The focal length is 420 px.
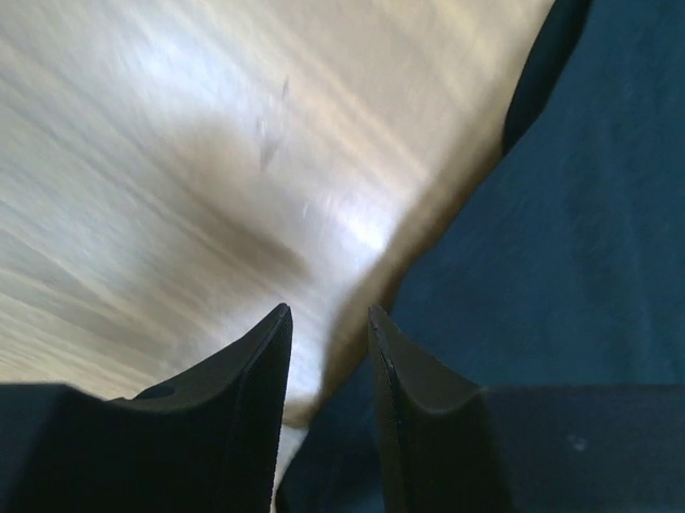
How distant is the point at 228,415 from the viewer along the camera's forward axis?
7.1 centimetres

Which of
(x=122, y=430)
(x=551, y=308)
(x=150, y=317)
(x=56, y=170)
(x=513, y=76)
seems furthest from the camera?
(x=551, y=308)

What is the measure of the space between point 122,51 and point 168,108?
0.071ft

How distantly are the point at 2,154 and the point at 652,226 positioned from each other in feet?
1.001

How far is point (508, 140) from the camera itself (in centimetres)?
19.4

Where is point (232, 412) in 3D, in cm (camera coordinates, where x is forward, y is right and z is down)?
(7.4, -2.0, 2.7)

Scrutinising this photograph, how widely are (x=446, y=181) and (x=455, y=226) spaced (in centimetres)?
2.1

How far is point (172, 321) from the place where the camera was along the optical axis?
0.166 metres

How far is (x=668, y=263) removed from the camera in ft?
0.819

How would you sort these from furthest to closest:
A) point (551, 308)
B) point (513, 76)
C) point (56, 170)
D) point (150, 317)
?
1. point (551, 308)
2. point (513, 76)
3. point (150, 317)
4. point (56, 170)

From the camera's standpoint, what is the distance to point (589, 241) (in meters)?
0.226

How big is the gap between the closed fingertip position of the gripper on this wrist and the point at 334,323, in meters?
0.041

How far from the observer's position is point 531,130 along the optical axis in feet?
0.630

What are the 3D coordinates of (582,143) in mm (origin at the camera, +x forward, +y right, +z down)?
(206, 118, -59)

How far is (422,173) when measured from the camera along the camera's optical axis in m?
0.185

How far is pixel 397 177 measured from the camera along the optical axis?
0.595 ft

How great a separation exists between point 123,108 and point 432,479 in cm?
14.7

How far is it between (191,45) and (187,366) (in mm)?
122

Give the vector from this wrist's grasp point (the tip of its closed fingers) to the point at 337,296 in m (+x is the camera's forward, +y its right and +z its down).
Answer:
(0.037, 0.003, -0.003)

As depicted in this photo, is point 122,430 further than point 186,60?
No

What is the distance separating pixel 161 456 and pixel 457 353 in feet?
0.599

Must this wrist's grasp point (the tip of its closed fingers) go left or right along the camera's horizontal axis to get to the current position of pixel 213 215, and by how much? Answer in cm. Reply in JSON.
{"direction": "left", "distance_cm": 4.4}

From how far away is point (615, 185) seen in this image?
0.221m

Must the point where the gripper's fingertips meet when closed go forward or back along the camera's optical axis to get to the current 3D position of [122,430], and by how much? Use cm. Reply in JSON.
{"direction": "back", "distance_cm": 10.5}

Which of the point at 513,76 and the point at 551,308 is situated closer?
the point at 513,76

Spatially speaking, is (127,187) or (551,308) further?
(551,308)

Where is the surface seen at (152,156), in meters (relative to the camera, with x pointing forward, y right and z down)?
(0.148, -0.069, -0.037)
